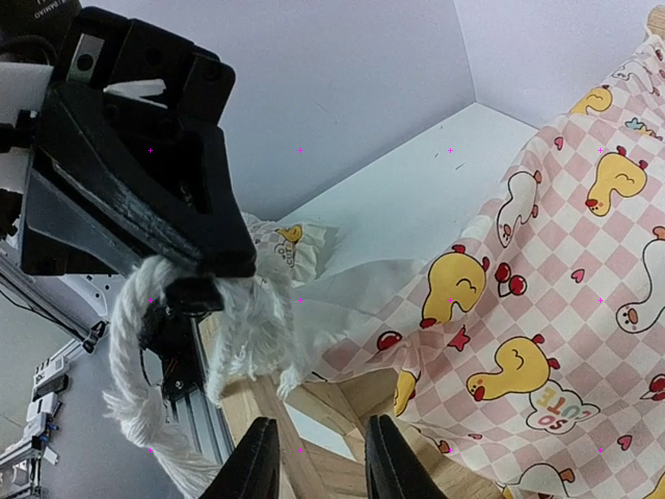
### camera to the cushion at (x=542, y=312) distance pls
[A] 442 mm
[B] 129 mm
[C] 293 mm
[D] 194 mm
D

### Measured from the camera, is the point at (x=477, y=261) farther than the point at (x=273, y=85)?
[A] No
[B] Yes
A

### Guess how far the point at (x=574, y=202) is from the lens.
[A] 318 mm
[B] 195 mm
B

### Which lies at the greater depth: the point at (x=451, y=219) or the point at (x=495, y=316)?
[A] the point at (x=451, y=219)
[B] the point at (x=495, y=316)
A

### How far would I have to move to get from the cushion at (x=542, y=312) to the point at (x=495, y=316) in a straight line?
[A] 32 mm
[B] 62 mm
A

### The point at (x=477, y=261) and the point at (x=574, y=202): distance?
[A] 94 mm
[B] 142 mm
A

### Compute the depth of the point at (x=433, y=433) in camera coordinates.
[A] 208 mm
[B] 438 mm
A

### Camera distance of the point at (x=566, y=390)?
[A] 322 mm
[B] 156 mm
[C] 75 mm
B

